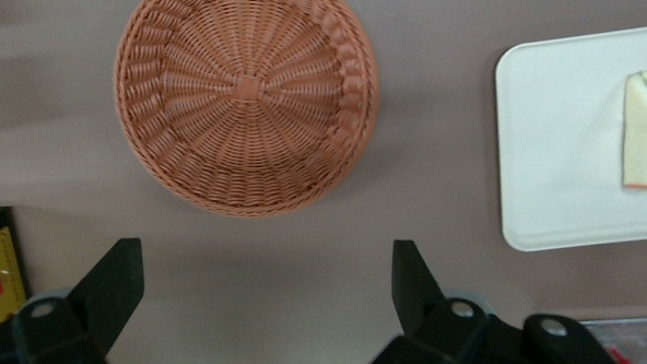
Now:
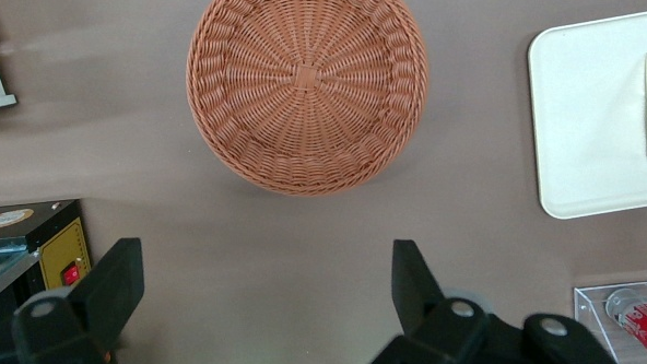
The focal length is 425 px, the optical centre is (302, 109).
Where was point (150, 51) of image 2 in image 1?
[83, 53]
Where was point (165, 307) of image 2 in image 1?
hidden
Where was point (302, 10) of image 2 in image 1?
[244, 14]
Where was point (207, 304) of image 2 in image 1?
[145, 321]
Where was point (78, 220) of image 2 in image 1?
[5, 230]
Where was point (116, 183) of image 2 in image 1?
[49, 191]
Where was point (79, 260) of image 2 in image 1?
[5, 273]
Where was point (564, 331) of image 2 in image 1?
on the gripper
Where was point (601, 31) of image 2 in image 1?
[578, 48]
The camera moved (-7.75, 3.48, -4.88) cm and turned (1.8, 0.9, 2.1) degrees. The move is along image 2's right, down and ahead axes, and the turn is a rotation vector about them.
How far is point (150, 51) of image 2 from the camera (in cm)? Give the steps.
In image 1: (83, 53)
Lens distortion: small
With the camera's turn undone = (83, 53) rotated by (-1.8, -0.9, -2.1) degrees = (74, 74)
Parallax in x = 74 - 150 = -76 px
Pixels from centre = 74 - 302 = -228 px
Depth = (focal length · move right - pixels from centre · move ahead) / parallax = (425 · (-7.75) - (-228) · (-4.88)) / (-76) = (-3293.75 - 1112.64) / (-76) = -4406.39 / (-76) = 58.0 cm
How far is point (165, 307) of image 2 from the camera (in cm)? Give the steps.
In image 1: hidden, so can't triangulate
Estimated depth ≈ 63.4 cm
